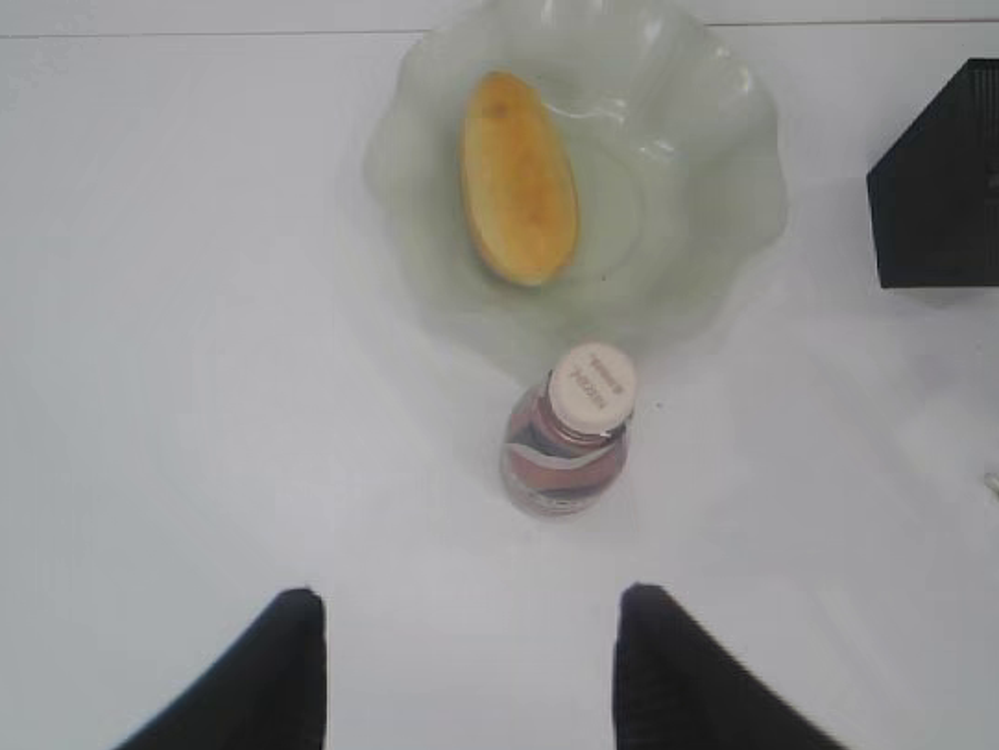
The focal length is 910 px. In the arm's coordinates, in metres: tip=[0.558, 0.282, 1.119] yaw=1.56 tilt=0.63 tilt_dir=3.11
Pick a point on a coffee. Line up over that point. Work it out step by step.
Coffee: at (567, 435)
Where the gripper would land: (451, 656)
Gap right in the picture ≈ 0.043 m
Gap up in the picture ≈ 0.081 m
Picture right, in the arm's axes = (cos(yaw), sin(yaw)) = (cos(1.56), sin(1.56)) = (0.011, 1.000)
Picture up, in the arm's axes = (-sin(yaw), cos(yaw)) = (-1.000, 0.011)
Move = gap right · picture right + gap up · picture up = 0.043 · (0.011, 1.000) + 0.081 · (-1.000, 0.011) = (-0.081, 0.044) m
Target = tip + move = (0.558, 0.282) + (-0.081, 0.044) = (0.477, 0.326) m
Distance to move = √((-0.081)² + 0.044²) = 0.092 m
Lined up to begin with (within 0.02 m)? 0.092 ≥ 0.02, so no
